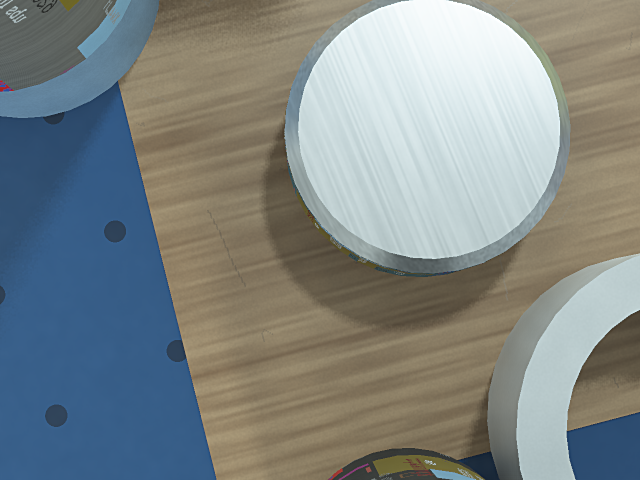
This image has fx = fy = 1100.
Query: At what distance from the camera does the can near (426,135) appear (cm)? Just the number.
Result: 32.3
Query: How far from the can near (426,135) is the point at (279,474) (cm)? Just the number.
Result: 11.7
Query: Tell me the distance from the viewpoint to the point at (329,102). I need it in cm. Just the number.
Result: 32.4
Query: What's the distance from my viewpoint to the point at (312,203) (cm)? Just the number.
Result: 32.4
